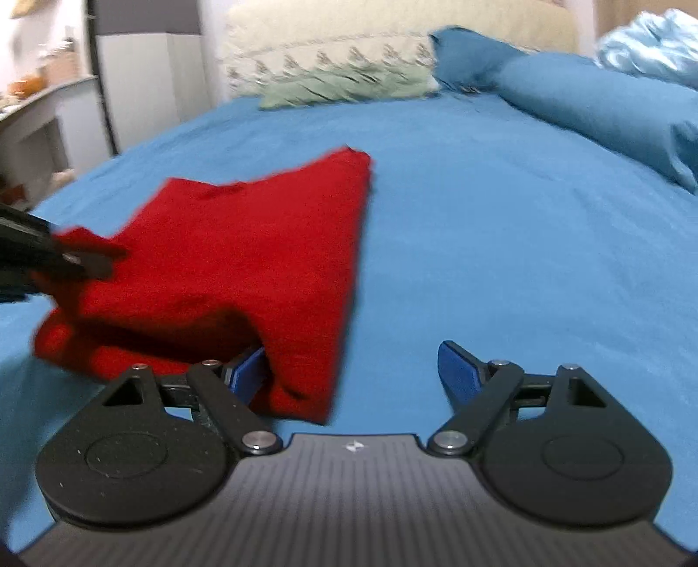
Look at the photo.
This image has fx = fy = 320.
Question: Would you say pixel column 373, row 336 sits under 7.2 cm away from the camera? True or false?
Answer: false

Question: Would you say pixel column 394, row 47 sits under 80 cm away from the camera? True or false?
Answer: false

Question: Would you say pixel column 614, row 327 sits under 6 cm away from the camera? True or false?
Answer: false

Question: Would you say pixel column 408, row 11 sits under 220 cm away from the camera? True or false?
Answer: true

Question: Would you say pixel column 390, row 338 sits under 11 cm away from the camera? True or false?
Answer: false

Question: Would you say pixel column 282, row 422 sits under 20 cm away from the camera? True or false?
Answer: true

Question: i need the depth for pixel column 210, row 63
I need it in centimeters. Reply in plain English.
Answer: Around 141.4 cm.

